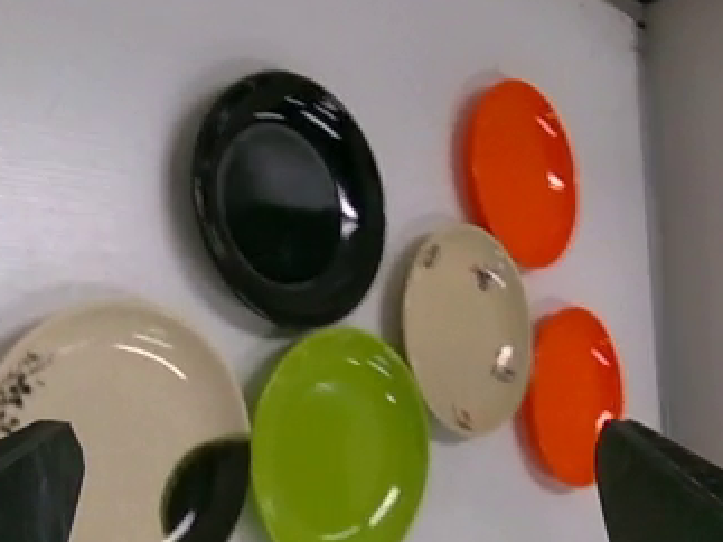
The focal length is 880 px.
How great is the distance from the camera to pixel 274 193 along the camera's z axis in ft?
1.68

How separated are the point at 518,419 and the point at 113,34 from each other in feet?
1.35

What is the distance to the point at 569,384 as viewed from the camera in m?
0.73

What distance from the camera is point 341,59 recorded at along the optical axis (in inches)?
22.81

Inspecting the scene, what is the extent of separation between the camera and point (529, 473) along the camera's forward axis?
0.69 m

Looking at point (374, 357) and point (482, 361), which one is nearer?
point (374, 357)

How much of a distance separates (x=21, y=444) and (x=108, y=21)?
1.202ft

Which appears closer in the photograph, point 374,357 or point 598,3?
point 374,357

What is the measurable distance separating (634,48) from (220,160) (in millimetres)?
590

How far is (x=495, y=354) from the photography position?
663 mm

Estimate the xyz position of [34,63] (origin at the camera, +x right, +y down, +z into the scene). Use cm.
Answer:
(-15.3, -9.6, 41.9)

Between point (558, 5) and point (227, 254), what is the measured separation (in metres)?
0.47

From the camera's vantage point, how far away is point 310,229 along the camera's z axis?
20.86 inches

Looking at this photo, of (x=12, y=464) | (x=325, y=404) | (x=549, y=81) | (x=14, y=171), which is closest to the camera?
(x=12, y=464)

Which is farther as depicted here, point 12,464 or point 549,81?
point 549,81

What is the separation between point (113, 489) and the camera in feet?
1.36

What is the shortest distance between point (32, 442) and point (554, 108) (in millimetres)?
661

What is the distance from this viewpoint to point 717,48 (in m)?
0.93

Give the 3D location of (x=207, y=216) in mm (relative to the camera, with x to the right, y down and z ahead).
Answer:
(-81, -28, 467)

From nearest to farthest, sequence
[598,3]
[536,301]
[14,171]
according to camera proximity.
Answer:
[14,171], [536,301], [598,3]

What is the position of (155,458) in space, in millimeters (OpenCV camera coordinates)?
(-104, 94, 435)

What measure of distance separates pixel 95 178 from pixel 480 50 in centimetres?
36.9

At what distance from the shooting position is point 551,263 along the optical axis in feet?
2.34
